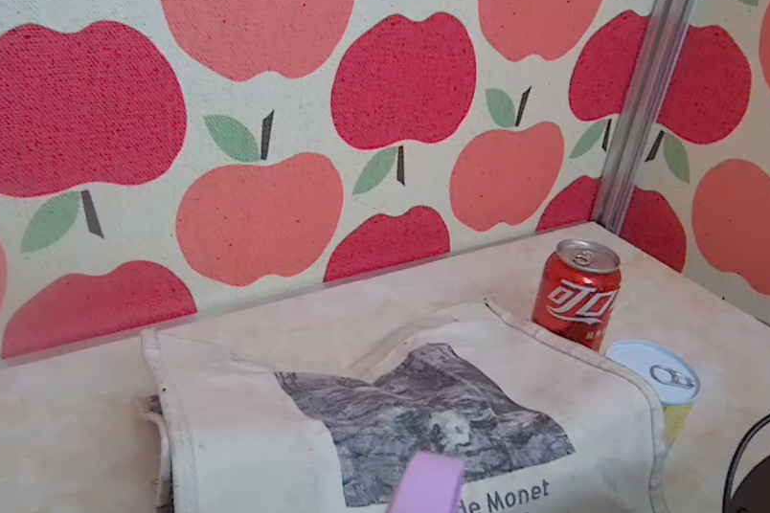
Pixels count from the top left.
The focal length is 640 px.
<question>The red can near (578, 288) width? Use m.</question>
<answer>0.062 m</answer>
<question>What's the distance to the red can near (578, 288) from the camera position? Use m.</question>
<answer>0.545 m</answer>
